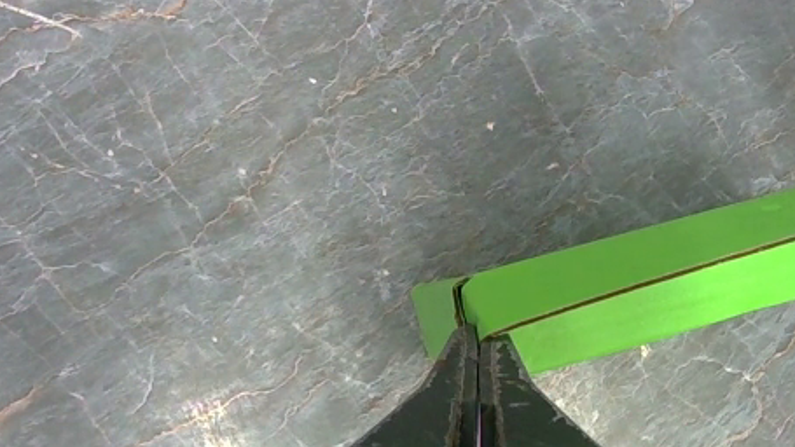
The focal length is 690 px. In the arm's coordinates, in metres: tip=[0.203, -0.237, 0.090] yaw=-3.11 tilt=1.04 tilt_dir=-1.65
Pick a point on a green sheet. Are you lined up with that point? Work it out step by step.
Green sheet: at (643, 285)
Where the gripper would land if it went straight down: (437, 359)
Offset right in the picture ≈ 0.030 m
Offset up in the picture ≈ 0.012 m
Picture right, in the arm's axes = (cos(yaw), sin(yaw)) = (cos(-3.11), sin(-3.11)) = (-1.000, -0.032)
Picture up, in the arm's axes = (-sin(yaw), cos(yaw)) = (0.032, -1.000)
Move = offset right · picture right + offset up · picture up = 0.030 · (-1.000, -0.032) + 0.012 · (0.032, -1.000) = (-0.030, -0.013) m
Target = tip + move = (0.203, -0.237) + (-0.030, -0.013) = (0.173, -0.250) m
Length of the move = √((-0.030)² + (-0.013)²) = 0.033 m
Lined up (within 0.02 m)? 0.033 ≥ 0.02, so no
